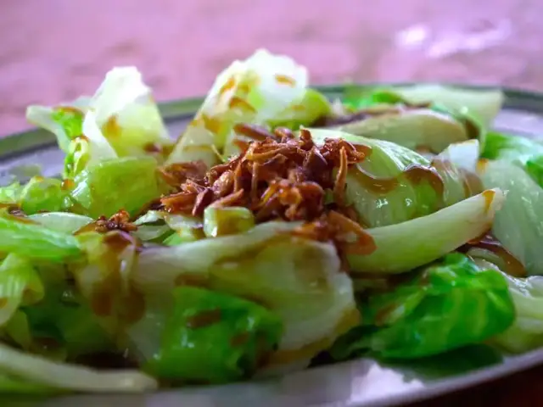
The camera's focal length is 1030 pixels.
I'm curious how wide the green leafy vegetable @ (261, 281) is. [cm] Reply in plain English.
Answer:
The span of the green leafy vegetable @ (261, 281) from edge to edge is 4.6 cm.
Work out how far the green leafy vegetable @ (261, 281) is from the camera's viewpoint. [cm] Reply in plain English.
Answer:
The scene depth at the green leafy vegetable @ (261, 281) is 33.4 cm.
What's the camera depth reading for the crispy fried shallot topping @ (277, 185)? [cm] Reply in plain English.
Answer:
The picture puts the crispy fried shallot topping @ (277, 185) at a depth of 34.7 cm.
